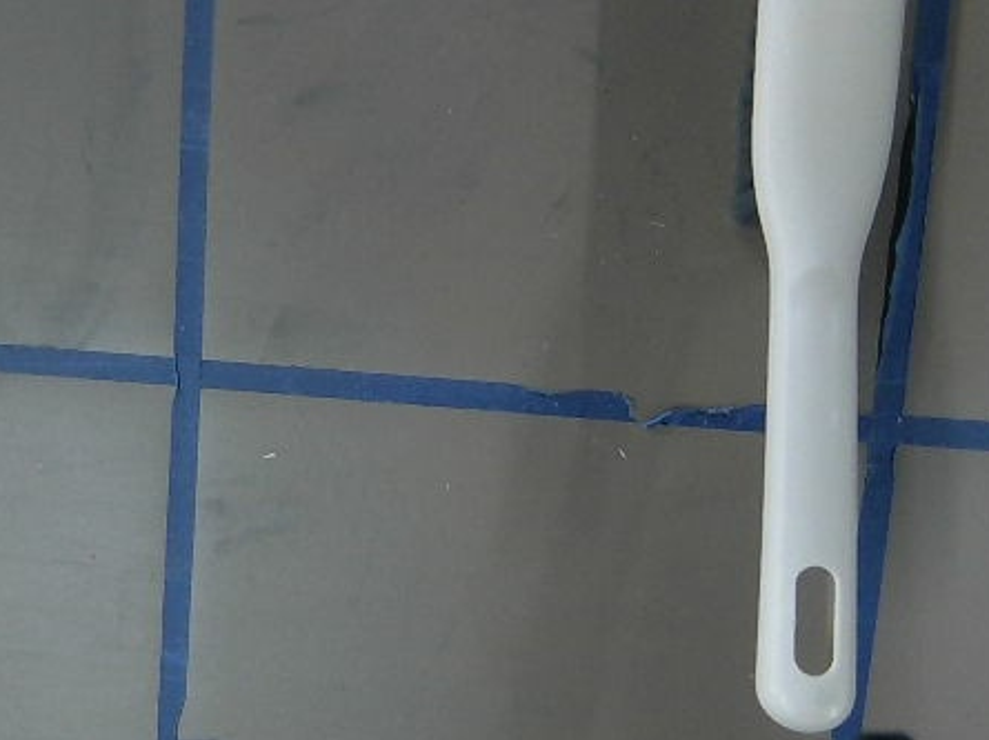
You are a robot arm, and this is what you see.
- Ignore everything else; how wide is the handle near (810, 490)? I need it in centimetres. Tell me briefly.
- Approximately 2.3 cm.
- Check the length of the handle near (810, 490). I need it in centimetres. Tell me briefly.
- Best guess, 12.2 cm.
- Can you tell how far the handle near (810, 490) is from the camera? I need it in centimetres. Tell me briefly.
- 27.1 cm from the camera.
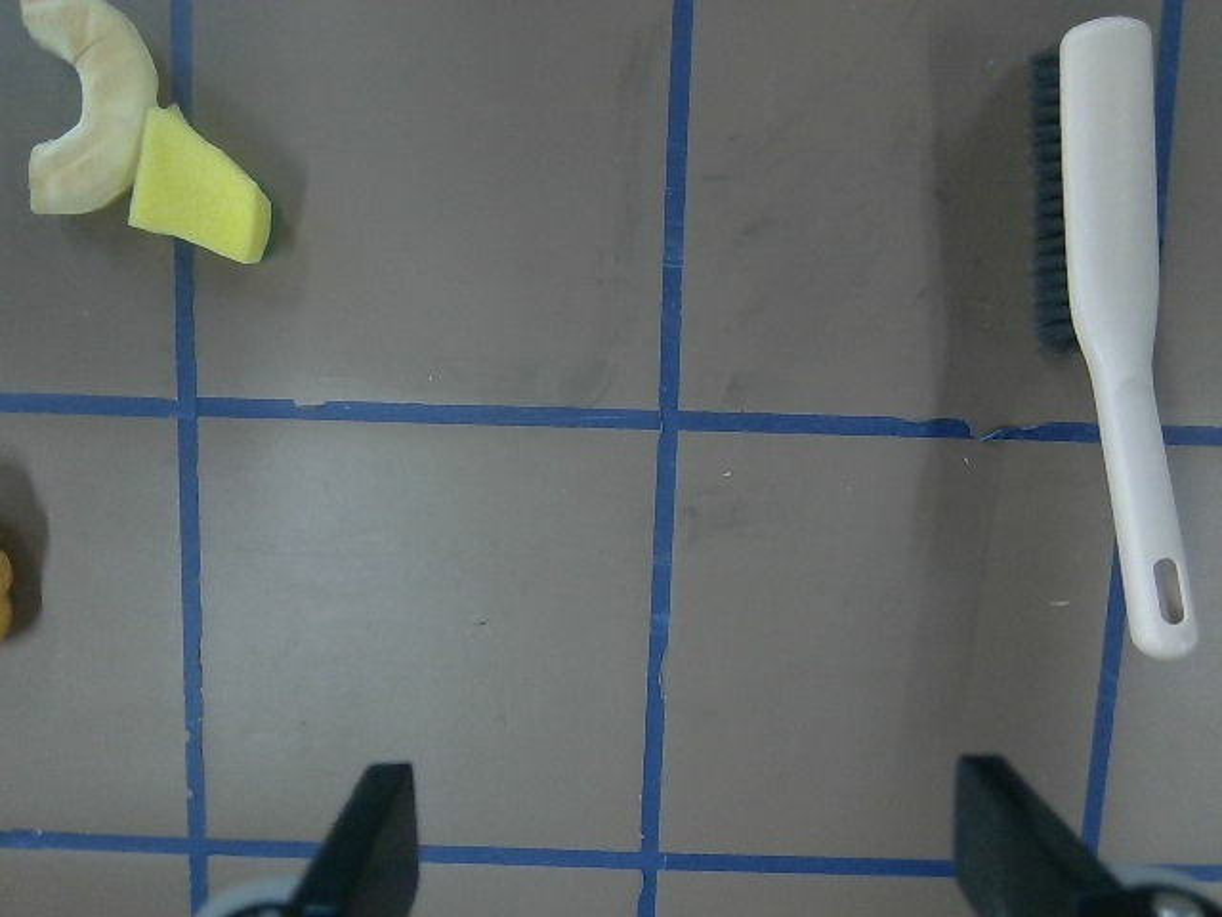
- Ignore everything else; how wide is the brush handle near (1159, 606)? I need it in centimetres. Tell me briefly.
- Approximately 2.6 cm.
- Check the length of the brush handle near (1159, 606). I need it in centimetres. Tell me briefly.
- Best guess, 12.0 cm.
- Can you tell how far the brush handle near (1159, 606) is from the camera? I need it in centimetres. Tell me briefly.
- 37.2 cm from the camera.
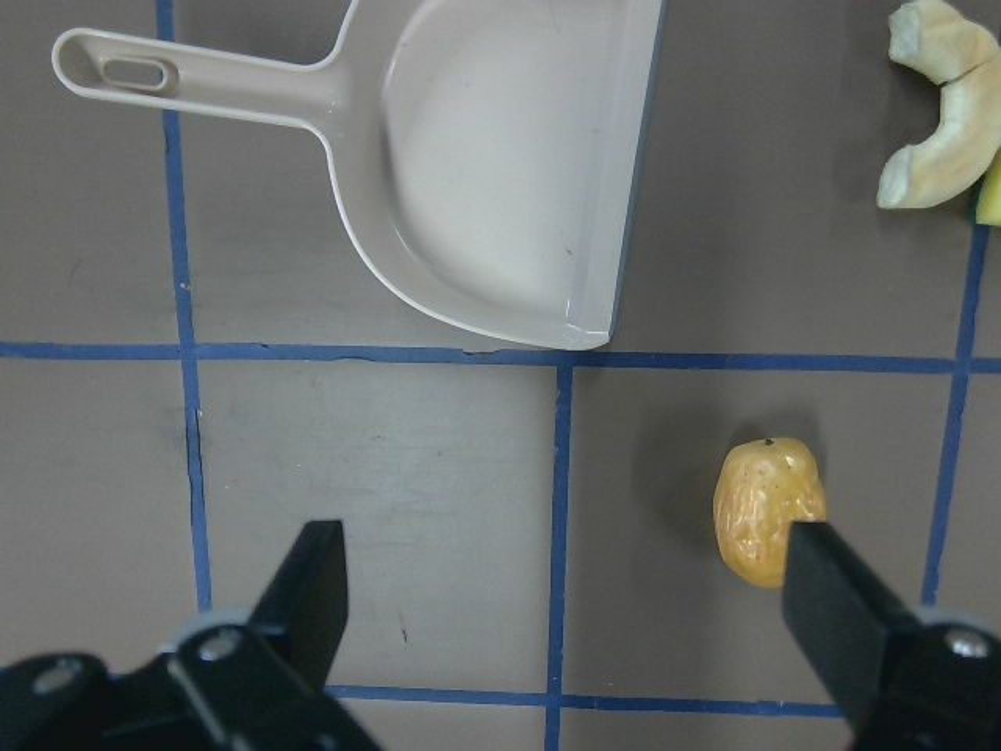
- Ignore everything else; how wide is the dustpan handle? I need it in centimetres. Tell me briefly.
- Approximately 3.5 cm.
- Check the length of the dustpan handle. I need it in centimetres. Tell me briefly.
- Best guess, 15.9 cm.
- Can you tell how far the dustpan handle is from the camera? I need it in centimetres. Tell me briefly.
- 42.8 cm from the camera.
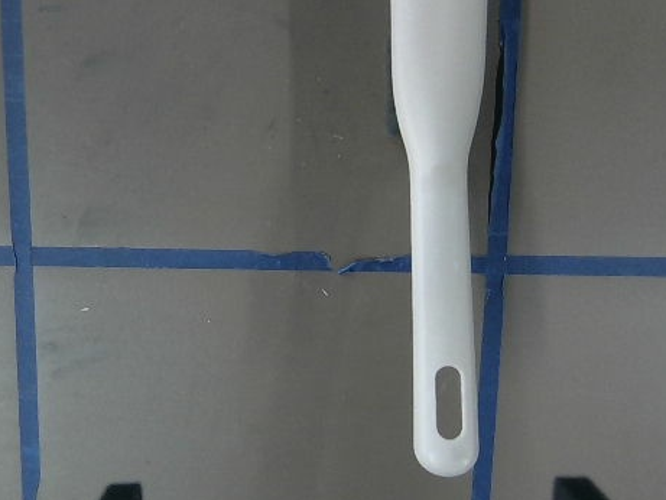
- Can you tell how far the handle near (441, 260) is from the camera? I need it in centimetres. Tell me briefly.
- 26.6 cm from the camera.
